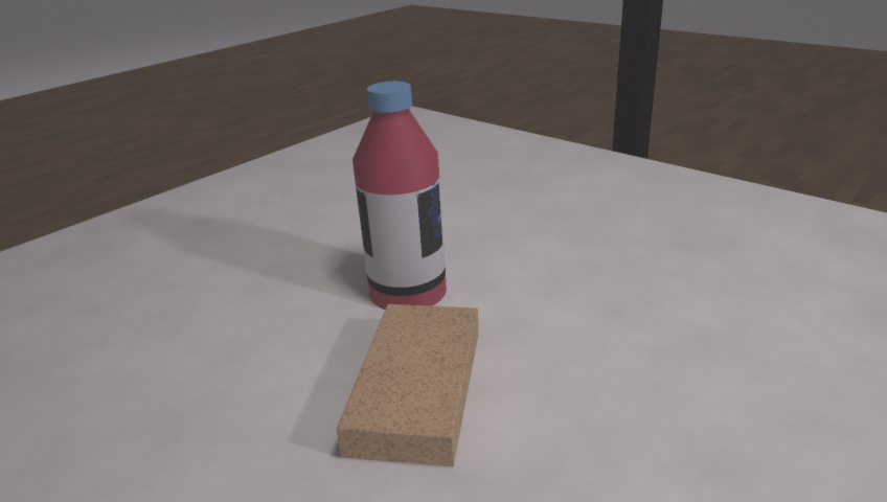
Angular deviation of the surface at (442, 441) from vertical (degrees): 2°
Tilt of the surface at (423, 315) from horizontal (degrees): 0°
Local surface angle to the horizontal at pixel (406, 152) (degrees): 61°
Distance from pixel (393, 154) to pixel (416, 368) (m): 0.145 meters
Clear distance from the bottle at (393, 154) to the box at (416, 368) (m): 0.023 meters
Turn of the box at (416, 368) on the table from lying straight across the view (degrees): 81°
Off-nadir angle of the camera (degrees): 61°
